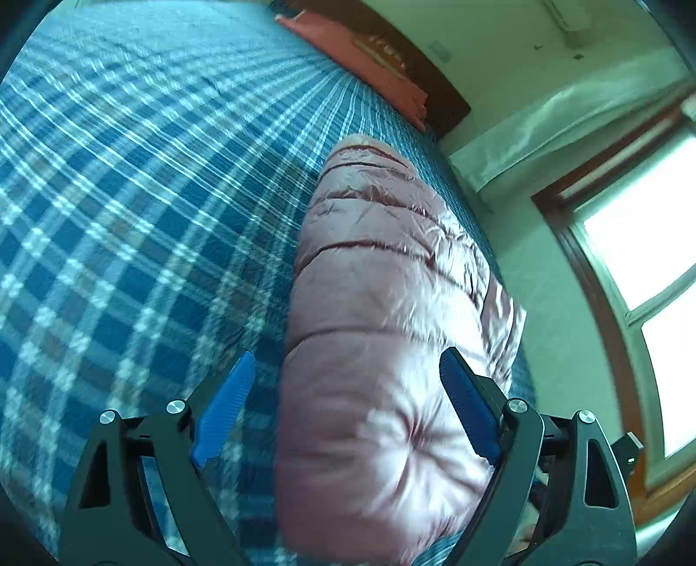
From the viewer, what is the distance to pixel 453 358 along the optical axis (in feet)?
0.326

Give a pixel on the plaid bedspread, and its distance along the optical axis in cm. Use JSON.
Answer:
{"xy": [130, 218], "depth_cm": 12.8}

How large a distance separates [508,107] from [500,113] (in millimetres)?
76

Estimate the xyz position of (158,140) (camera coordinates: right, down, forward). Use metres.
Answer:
(-0.160, -0.121, 0.161)

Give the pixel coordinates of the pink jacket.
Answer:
[383, 305]

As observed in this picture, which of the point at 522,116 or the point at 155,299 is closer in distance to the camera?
the point at 155,299

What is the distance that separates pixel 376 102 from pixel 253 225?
3.032ft

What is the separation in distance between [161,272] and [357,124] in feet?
1.782

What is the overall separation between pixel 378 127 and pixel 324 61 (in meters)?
0.465

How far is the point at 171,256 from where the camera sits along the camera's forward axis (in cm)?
14.3

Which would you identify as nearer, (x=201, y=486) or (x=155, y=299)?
(x=201, y=486)

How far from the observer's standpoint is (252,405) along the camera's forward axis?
0.459 feet

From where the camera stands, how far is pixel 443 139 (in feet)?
4.935

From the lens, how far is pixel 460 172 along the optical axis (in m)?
0.863

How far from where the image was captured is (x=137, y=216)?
13.2cm

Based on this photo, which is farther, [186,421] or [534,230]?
[534,230]

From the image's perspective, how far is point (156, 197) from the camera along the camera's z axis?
14.7cm

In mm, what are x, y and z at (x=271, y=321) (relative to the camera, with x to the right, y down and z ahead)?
(-52, 27, 178)

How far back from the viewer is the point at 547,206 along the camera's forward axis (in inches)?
31.32
